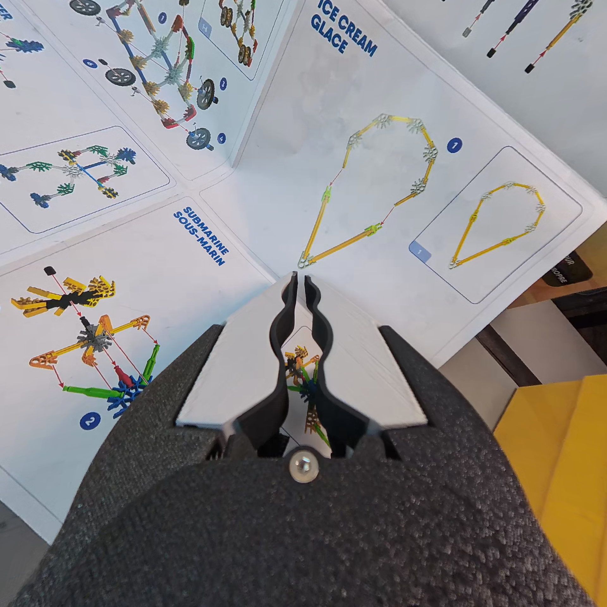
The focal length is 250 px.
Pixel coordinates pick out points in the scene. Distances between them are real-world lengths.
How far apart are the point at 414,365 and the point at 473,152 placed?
123 mm

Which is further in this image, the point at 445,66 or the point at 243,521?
the point at 445,66

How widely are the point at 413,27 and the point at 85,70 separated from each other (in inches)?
7.51

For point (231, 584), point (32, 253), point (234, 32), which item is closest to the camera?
point (231, 584)

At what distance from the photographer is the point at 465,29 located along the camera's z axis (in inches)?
4.61

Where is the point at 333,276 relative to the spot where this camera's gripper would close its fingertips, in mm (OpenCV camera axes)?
(19, -3, 8)

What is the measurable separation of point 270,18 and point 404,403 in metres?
0.200

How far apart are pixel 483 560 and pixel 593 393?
0.791ft

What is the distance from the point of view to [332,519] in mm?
45

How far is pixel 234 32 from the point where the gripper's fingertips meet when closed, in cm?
15.5

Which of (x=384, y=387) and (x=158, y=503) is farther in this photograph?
(x=384, y=387)

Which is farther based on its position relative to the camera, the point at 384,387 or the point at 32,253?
the point at 32,253

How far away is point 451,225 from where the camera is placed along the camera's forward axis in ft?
0.469

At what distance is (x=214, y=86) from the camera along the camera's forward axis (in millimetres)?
171

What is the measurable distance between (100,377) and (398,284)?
16.0 cm

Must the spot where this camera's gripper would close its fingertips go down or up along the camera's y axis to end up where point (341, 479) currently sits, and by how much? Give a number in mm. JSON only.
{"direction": "down", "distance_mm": 49}

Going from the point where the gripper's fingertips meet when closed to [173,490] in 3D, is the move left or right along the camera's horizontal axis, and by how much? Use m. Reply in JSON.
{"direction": "left", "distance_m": 0.025}

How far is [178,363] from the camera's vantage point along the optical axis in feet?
0.263

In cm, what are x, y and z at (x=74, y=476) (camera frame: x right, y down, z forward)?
(-9.1, 6.9, 10.2)

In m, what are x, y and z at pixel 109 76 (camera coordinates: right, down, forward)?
(-0.124, -0.145, 0.163)

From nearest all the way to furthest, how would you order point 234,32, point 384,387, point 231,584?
point 231,584 < point 384,387 < point 234,32

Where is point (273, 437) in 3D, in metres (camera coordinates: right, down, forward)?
(-0.016, 0.069, 0.132)

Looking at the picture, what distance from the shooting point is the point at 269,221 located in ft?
0.551

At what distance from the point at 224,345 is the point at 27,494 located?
3.76 inches

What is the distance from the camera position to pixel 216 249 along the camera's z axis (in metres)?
0.158

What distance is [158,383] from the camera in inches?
2.90

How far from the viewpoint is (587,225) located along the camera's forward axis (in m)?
0.128
